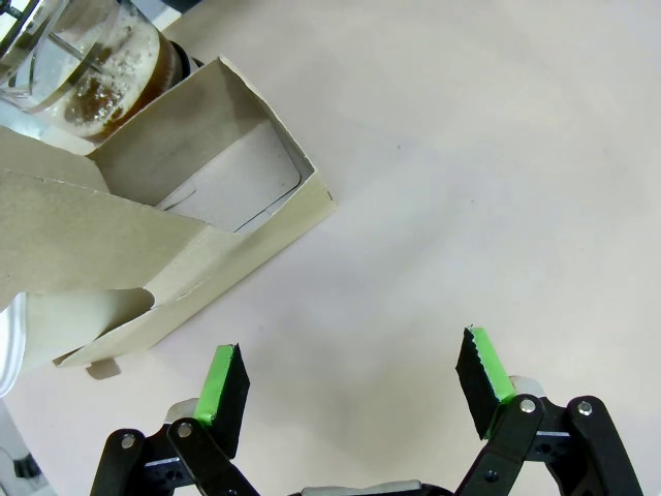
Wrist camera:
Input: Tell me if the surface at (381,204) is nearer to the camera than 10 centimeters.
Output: no
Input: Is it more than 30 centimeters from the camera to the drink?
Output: no
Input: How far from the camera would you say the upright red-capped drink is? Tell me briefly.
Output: I don't see an upright red-capped drink.
